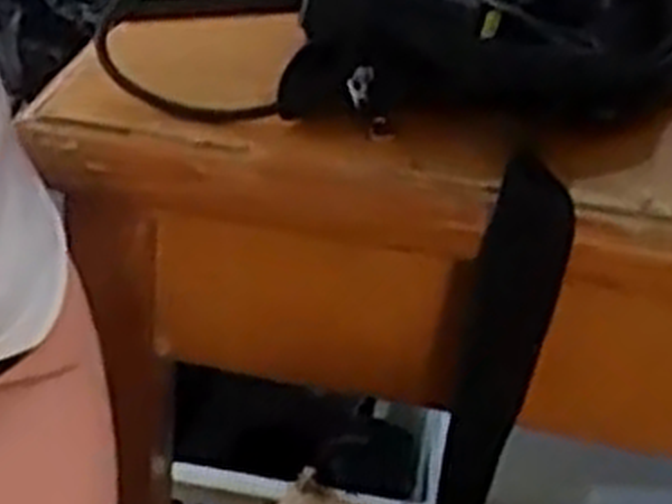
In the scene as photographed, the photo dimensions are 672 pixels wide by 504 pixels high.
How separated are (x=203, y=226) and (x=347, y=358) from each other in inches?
3.44

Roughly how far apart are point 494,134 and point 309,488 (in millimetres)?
339

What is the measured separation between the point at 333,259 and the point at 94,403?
7.06 inches

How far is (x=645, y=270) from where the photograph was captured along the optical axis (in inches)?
18.56

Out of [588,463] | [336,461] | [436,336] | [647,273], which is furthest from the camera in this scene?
[588,463]

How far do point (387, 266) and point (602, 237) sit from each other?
8.3 centimetres

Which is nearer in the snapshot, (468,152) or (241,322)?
(468,152)

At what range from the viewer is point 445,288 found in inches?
20.10

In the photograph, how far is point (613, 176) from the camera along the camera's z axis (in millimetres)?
489

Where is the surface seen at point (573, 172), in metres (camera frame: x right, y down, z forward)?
(0.091, -0.031, 0.497)

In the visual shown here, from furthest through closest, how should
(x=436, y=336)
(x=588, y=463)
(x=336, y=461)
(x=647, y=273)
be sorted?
(x=588, y=463) → (x=336, y=461) → (x=436, y=336) → (x=647, y=273)

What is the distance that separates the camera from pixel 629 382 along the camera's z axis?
51.9 centimetres

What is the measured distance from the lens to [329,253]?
1.665ft

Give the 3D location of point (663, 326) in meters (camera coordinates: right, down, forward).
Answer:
(0.122, 0.027, 0.490)

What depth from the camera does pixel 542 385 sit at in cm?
51.8

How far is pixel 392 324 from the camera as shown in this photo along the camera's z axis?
1.735 feet

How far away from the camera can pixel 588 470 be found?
3.782 feet

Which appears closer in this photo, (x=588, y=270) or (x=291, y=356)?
(x=588, y=270)

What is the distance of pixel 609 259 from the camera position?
1.573ft

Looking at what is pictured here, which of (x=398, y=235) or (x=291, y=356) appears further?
(x=291, y=356)

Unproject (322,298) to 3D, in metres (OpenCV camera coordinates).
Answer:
(-0.006, 0.019, 0.526)

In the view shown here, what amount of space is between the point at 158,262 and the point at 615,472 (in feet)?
2.27

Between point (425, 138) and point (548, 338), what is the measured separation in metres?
0.09
